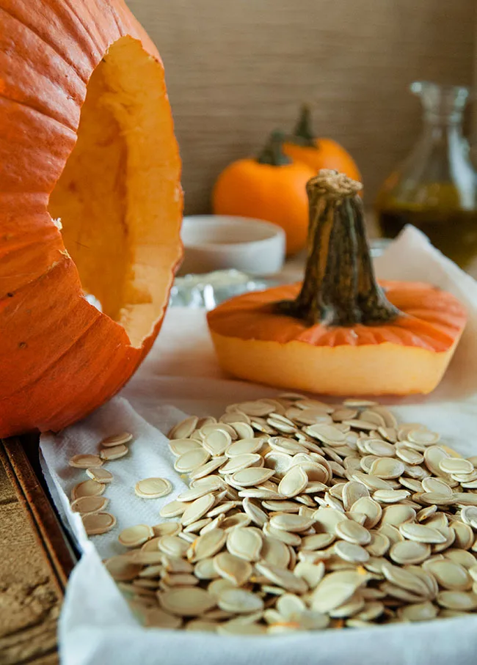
the seed on parchment seen at (186,601) grip opening: 1.1 centimetres
measured depth of the white ceramic bowl seen at (231,245): 76.7 centimetres
the pumpkin stem seen at (337,259) est. width: 3.4 centimetres
